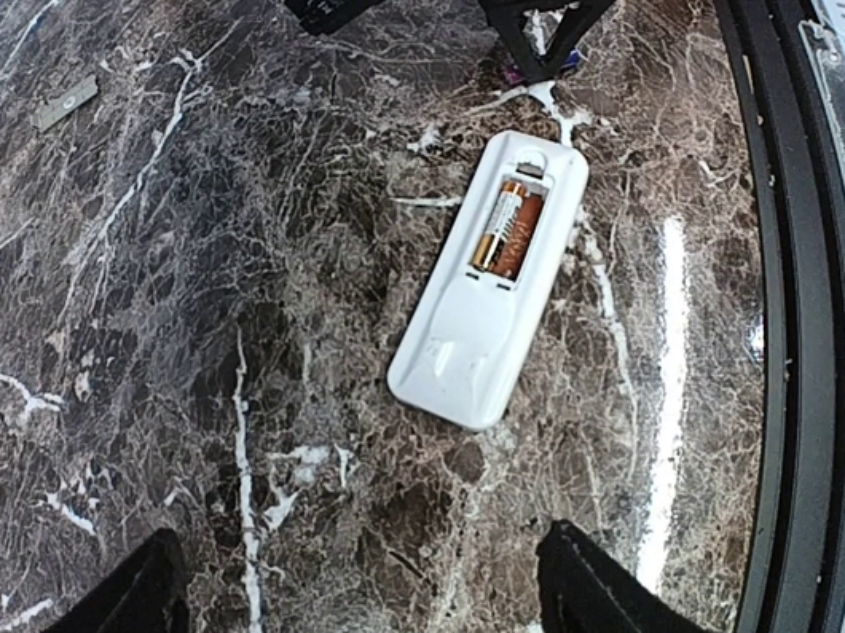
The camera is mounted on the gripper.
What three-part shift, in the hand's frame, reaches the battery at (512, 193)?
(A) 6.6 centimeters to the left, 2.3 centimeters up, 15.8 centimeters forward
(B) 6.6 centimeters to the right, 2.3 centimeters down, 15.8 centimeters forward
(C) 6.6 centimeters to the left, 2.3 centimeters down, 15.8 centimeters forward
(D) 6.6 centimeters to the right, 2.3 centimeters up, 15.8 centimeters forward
D
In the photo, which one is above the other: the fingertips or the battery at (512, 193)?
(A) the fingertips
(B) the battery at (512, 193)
B
